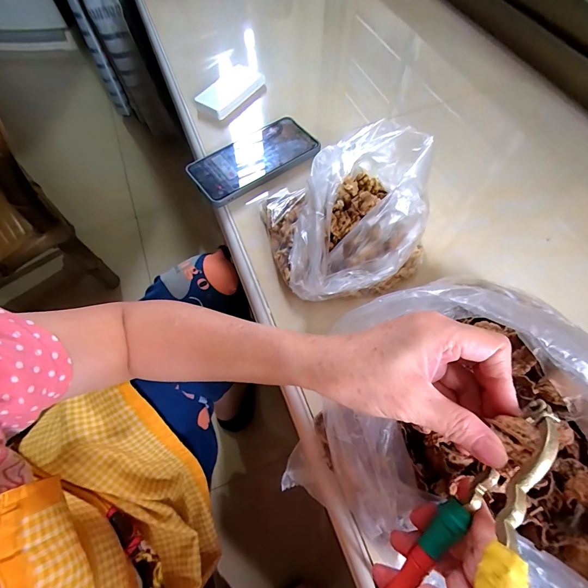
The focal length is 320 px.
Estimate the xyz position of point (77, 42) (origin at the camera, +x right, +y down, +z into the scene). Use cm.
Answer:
(-77.2, -89.6, 113.2)

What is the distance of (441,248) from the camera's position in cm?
34.7

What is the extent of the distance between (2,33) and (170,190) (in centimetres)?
76.4

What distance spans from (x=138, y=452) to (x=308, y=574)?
1.581ft

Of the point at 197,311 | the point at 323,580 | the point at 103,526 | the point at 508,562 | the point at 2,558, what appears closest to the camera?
the point at 508,562

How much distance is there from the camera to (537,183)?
404 mm

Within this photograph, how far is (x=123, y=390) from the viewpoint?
34.2 cm

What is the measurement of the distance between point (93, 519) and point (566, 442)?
425 mm

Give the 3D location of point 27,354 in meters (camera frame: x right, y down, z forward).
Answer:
(-0.174, 0.040, 0.208)

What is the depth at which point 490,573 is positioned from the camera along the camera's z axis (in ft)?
0.451

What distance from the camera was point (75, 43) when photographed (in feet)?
3.783

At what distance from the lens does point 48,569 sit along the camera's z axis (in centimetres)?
19.3

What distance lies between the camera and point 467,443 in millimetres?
179

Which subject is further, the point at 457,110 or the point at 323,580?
the point at 323,580

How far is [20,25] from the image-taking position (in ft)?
3.489

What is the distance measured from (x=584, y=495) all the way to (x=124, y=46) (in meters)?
1.085

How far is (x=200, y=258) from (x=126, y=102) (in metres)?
0.977

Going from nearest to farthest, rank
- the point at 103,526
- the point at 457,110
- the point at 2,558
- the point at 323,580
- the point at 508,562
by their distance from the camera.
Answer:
the point at 508,562
the point at 2,558
the point at 103,526
the point at 457,110
the point at 323,580

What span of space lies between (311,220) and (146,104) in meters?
0.907

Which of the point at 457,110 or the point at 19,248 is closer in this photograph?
the point at 457,110

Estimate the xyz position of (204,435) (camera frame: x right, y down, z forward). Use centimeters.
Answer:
(-12.7, 20.1, 45.2)

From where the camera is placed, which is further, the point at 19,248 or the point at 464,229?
the point at 19,248

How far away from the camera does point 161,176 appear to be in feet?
3.671
